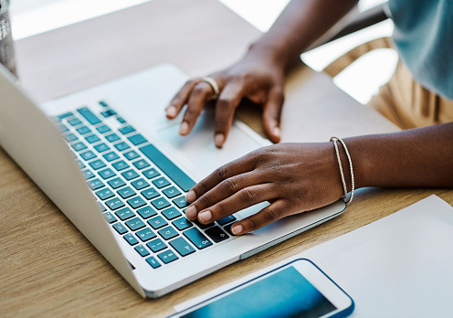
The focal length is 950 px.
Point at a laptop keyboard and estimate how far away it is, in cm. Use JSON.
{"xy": [137, 186], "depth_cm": 102.8}
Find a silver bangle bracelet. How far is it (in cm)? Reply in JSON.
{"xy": [341, 169], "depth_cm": 101.9}
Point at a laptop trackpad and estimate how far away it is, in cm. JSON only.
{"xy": [206, 145], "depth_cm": 111.4}
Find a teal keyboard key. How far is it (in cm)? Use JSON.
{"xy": [168, 167], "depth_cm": 106.1}
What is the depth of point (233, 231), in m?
0.956
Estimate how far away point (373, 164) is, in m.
1.024
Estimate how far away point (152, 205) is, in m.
1.000
